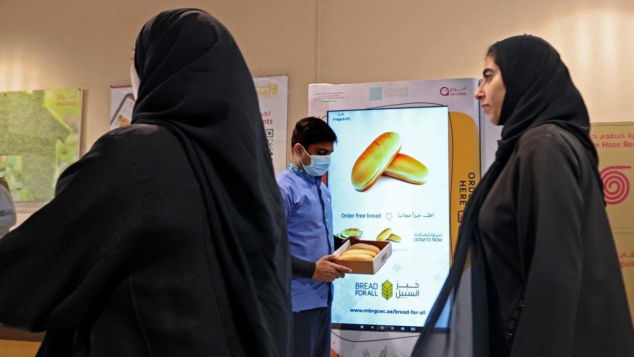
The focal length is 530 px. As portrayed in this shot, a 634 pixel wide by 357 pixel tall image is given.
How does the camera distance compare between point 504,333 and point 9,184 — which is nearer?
point 504,333

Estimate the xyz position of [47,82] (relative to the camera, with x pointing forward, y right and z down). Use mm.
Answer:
(4445, -2258, -807)

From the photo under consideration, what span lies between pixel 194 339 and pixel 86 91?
156 inches

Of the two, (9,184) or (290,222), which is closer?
(290,222)

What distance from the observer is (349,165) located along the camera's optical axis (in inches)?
139

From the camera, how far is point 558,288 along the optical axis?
121 centimetres

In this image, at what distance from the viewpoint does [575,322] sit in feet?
4.13

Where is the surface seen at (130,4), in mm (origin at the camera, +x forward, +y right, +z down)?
(4273, -1501, -1398)

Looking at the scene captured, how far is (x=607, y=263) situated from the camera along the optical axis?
4.21 ft

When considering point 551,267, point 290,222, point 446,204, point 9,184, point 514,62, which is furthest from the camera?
point 9,184

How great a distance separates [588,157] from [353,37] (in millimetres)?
2625

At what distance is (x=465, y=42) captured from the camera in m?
3.60

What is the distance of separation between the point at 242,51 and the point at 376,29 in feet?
3.27

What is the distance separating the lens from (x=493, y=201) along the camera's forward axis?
4.74 ft

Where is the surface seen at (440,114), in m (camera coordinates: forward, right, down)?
(3.42, 0.79, -0.41)

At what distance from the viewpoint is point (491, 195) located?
147 centimetres

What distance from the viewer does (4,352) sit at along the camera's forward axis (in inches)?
84.0

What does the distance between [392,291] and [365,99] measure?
126cm

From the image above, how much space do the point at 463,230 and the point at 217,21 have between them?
3.00 feet

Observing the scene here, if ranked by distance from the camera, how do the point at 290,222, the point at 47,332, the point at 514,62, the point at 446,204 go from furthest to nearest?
1. the point at 446,204
2. the point at 290,222
3. the point at 514,62
4. the point at 47,332

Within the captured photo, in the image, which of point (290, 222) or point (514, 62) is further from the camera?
point (290, 222)

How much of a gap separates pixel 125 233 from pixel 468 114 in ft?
9.46

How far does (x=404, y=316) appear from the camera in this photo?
330cm
